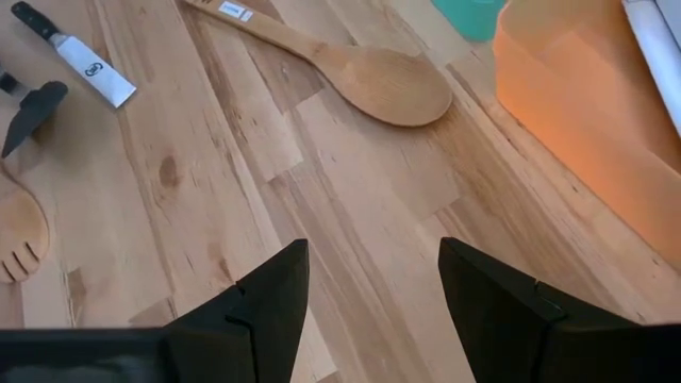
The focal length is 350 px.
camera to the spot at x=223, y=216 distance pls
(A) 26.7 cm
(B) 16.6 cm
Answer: (A)
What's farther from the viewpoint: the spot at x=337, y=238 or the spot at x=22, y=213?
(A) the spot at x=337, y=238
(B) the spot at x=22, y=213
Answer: (B)
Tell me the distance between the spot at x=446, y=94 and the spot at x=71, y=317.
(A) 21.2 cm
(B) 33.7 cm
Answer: (B)
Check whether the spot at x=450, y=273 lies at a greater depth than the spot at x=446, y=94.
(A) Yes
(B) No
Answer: (B)
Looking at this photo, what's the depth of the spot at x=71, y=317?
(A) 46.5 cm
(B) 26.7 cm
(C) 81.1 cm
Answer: (B)
